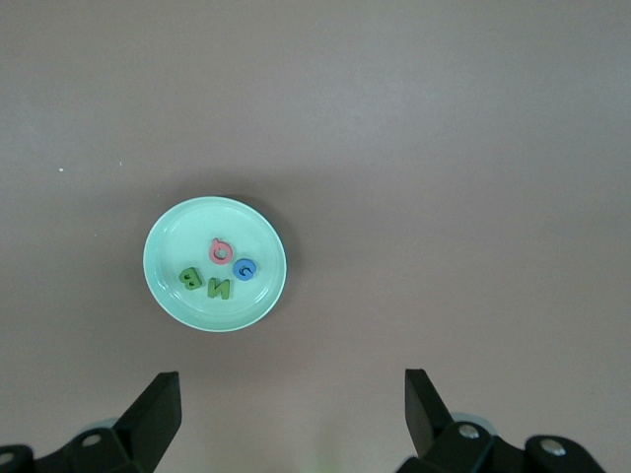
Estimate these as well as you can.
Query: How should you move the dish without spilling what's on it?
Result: Grip it gently by the rim and keep it level so the pieces don't slide off.
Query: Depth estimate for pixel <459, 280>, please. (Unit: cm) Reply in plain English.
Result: About 57.2cm.
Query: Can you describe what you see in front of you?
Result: I see a round turquoise dish with a few small, colorful letter-shaped pieces on it, resting on a plain grey surface. My two black gripper fingers show at the bottom of the view. The rest of the surface is mostly empty.
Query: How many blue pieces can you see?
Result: There is one blue piece.
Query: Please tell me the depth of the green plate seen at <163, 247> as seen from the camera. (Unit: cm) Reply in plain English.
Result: Maybe 53.6cm.
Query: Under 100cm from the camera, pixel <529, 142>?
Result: yes
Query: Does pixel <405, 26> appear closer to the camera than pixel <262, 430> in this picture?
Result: yes
